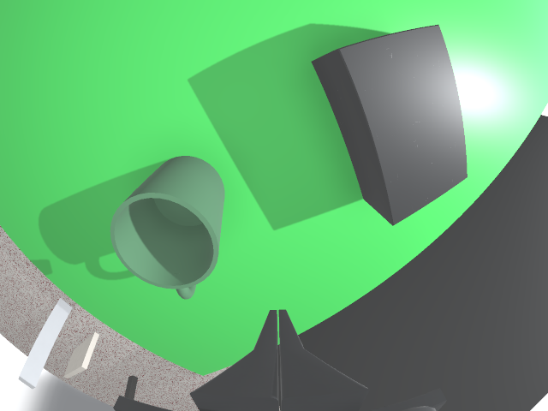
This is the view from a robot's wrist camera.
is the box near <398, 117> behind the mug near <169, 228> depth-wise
no

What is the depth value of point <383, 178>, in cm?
15.7 centimetres

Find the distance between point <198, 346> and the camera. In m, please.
0.303 metres

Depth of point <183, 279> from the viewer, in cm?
14.4 centimetres

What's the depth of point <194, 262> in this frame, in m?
0.159 metres

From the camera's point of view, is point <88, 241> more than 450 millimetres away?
no

